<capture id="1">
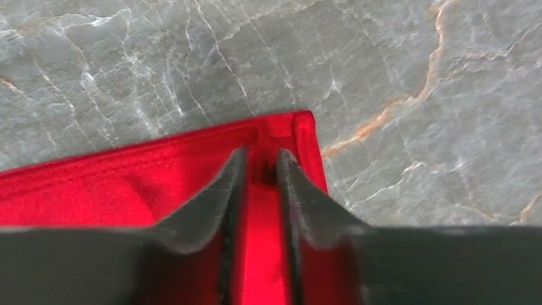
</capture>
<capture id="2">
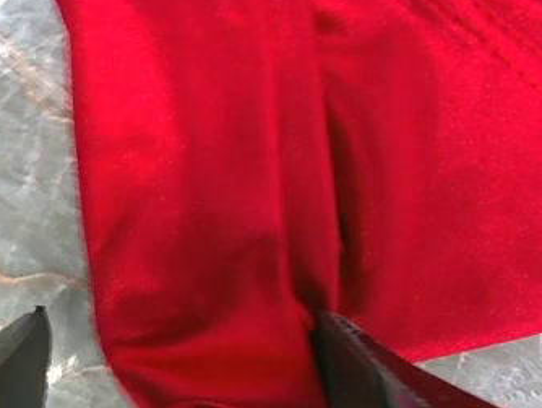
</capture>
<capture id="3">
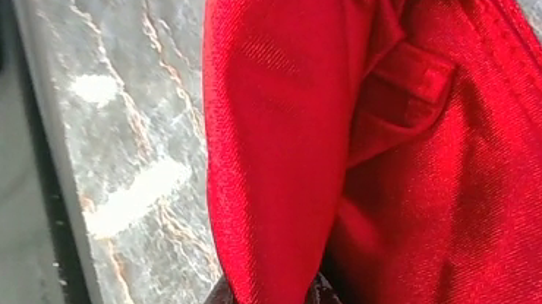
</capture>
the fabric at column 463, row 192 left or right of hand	right
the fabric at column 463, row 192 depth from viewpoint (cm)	12.6
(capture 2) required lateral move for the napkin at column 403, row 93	right
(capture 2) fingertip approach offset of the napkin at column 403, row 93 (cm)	4.2
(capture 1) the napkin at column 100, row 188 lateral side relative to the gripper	left
